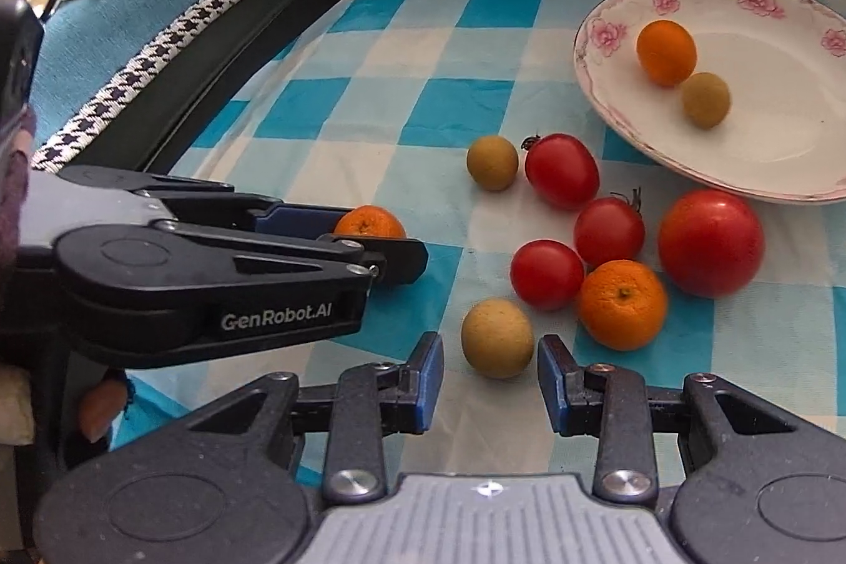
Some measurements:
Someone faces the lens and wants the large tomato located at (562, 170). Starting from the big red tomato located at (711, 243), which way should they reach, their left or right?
Right
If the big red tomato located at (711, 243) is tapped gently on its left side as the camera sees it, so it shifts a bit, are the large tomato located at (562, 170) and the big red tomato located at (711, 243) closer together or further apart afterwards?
Further apart
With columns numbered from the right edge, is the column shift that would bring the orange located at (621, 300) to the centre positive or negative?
Positive
